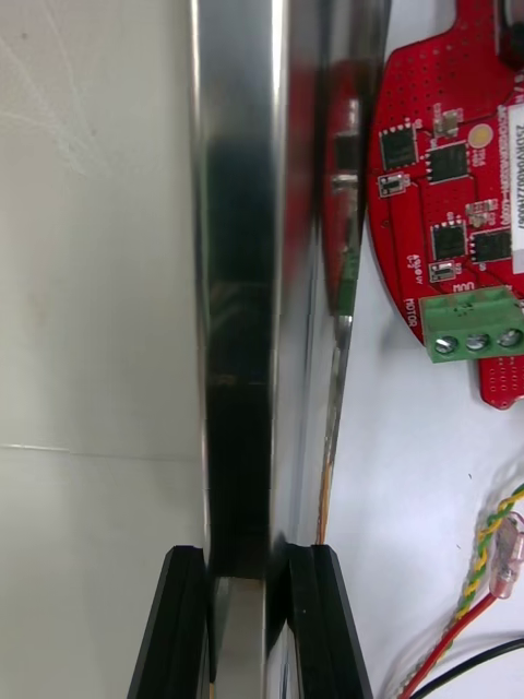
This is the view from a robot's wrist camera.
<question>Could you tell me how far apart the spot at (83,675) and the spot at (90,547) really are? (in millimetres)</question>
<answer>roughly 59 millimetres</answer>
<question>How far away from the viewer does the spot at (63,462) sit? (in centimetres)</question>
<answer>roughly 11.0 centimetres</answer>
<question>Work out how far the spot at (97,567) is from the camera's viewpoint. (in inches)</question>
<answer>roughly 4.9 inches</answer>
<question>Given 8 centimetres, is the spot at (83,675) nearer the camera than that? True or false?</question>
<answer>false</answer>
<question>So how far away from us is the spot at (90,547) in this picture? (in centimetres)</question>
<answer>roughly 12.1 centimetres</answer>
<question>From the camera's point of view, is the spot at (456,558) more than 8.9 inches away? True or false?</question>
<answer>false</answer>
